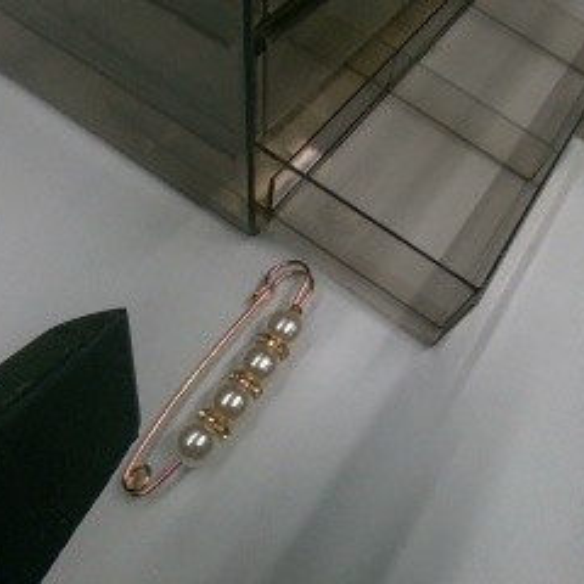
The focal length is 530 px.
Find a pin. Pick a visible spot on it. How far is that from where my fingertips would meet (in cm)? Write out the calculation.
Where the fingertips would meet: pixel (390, 327), depth ≈ 11.4 cm
Pin: pixel (208, 431), depth ≈ 13.1 cm
Forward = object depth − fingertip depth = 13.1 − 11.4 = 1.7 cm
Right of the fingertips ≈ -4.4 cm
Down from the fingertips ≈ 2.7 cm
Distance = √(forward² + right² + down²) = √(1.7² + (-4.4)² + 2.7²) = 5.4 cm
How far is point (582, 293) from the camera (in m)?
0.178
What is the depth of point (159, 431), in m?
0.137
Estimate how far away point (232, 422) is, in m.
0.138
